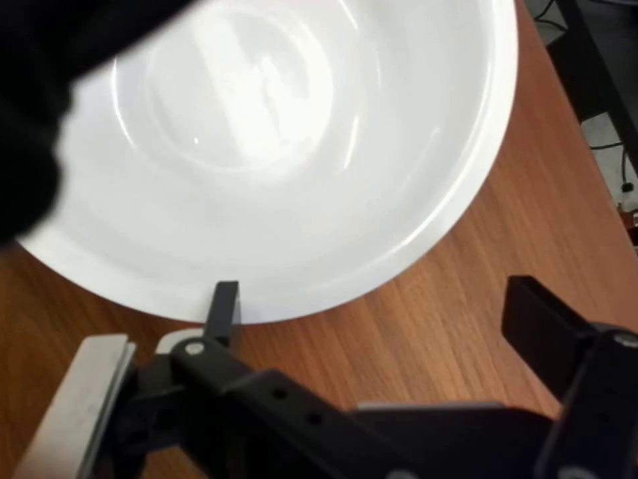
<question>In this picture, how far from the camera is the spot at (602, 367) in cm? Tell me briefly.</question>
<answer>The camera is 10.3 cm from the spot at (602, 367).</answer>
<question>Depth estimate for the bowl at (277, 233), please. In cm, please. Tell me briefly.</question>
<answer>The depth is 21.4 cm.</answer>
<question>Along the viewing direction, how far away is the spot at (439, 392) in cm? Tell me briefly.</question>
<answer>Roughly 24.9 cm.</answer>
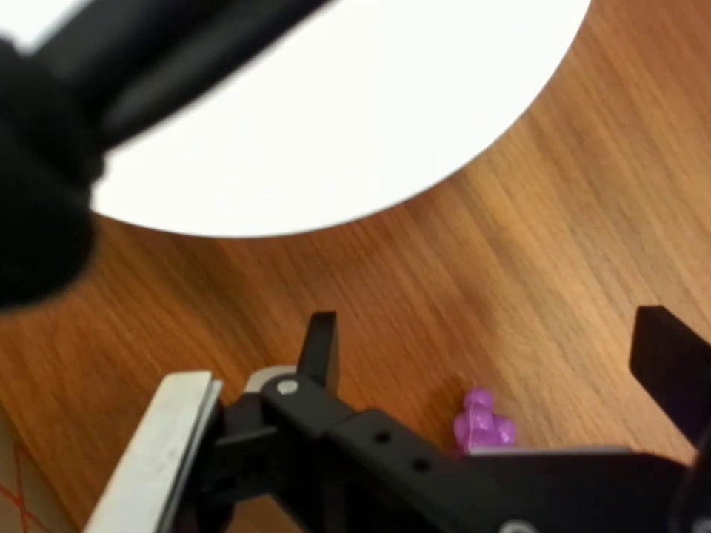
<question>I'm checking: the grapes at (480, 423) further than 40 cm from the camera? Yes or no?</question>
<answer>no</answer>
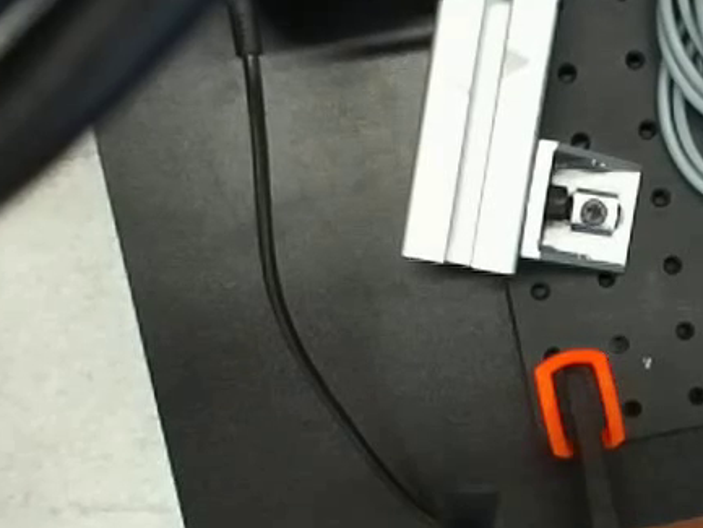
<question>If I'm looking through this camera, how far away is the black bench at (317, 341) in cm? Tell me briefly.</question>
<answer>It's roughly 50.5 cm from the lens.</answer>
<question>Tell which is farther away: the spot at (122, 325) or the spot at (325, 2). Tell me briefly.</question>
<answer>The spot at (122, 325) is deeper.</answer>
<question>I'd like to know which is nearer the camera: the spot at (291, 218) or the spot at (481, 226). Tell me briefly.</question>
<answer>The nearer one is the spot at (481, 226).</answer>
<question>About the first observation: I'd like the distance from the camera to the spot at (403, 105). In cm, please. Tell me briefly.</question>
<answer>Maybe 23.0 cm.</answer>
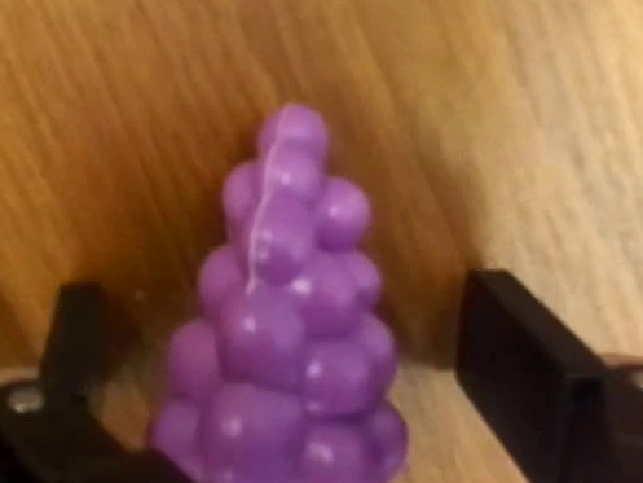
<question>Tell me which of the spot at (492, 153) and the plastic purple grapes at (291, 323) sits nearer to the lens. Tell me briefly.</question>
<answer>The plastic purple grapes at (291, 323) is closer to the camera.</answer>
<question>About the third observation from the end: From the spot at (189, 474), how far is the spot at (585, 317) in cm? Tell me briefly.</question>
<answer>It comes to 17.6 cm.</answer>
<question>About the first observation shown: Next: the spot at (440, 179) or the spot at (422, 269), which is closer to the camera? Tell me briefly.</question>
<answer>Looks like the spot at (440, 179).</answer>
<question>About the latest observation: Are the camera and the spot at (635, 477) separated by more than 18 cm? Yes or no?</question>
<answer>no</answer>
